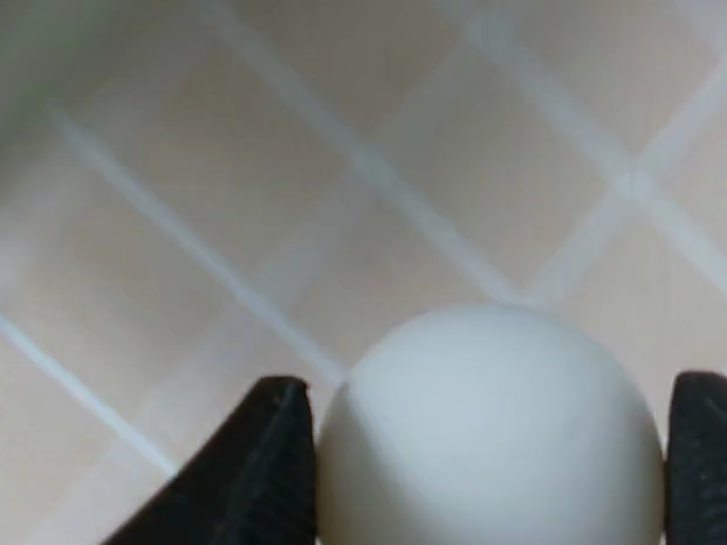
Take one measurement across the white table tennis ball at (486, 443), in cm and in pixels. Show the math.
Actual span ≈ 3.6 cm
Opposite edges: (319, 443), (658, 443)
Apparent span = 658 − 319 = 339 px
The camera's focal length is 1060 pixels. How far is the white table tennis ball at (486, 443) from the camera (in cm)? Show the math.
Depth = focal length × actual span / apparent span = 1060 × 3.6 / 339 = 11.3 cm
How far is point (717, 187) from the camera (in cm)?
22.6
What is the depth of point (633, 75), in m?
0.220
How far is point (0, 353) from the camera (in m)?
0.214
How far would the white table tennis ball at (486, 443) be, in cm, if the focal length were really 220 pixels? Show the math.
Depth = focal length × actual span / apparent span = 220 × 3.6 / 339 = 2.3 cm
